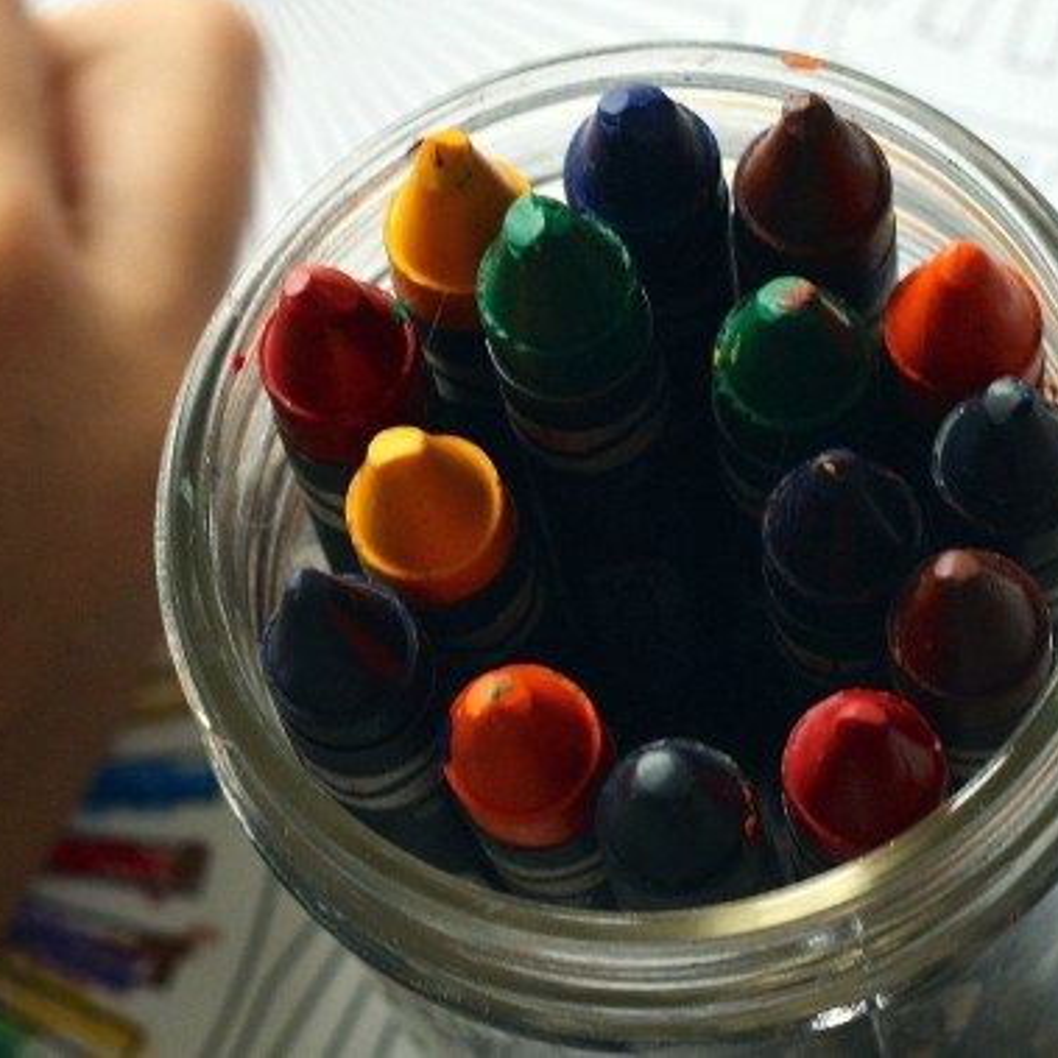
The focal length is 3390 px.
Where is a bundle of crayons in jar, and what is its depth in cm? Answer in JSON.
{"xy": [668, 512], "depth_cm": 27.0}
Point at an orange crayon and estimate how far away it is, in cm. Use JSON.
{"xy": [448, 272], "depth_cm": 25.7}
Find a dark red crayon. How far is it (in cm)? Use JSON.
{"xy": [336, 386], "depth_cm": 25.4}
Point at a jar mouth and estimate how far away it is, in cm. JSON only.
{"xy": [810, 914], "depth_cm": 23.8}
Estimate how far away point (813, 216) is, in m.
0.251
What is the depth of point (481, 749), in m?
0.243
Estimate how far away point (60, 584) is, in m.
0.321
